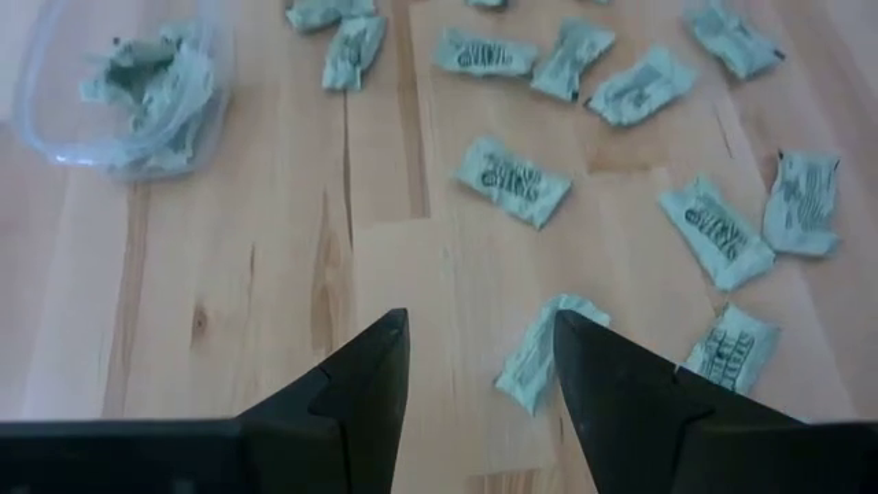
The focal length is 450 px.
Which way and how far, on each of its three axes, should the hand travel to reach the packet at (526, 190)? No need to be exact. 34 mm to the right, 5 mm up, 138 mm forward
Along the approach direction, how far is the pale green paper sachet at (730, 247) past the fingertips? No need to be exact. 109 mm
Compute the lateral displacement of the pale green paper sachet at (730, 247) from the center of the fingertips. No need to be exact. 131 mm to the right
